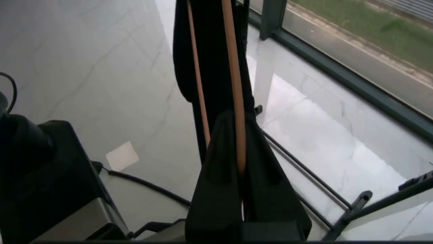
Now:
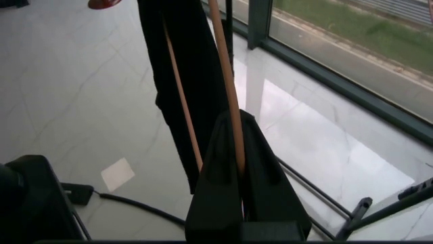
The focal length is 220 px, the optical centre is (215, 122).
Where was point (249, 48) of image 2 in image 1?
[261, 38]
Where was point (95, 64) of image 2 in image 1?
[107, 46]
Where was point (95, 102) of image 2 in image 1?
[105, 83]
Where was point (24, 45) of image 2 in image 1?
[38, 24]
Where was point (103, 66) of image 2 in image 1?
[115, 48]
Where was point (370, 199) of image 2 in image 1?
[370, 192]
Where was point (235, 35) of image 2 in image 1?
[247, 25]
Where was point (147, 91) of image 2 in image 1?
[157, 76]
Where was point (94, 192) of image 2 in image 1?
[103, 168]
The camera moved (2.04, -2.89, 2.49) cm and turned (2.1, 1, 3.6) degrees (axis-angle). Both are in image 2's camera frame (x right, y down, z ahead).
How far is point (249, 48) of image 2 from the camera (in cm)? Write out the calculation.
Same point in image 1: (261, 38)
Lens distortion: small
Corrected for the turn = (261, 38) rotated by (-2.1, -1, -3.6) degrees = (251, 45)
Parallax in y = 45 - 48 = -3 px, too small to triangulate
Depth ≈ 171.3 cm
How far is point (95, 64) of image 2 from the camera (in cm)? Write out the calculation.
Same point in image 1: (107, 46)
Lens distortion: small
Corrected for the turn = (107, 46) rotated by (-2.1, -1, -3.6) degrees = (99, 61)
Parallax in x = 99 - 95 = 4 px, too small to triangulate
Depth ≈ 179.3 cm
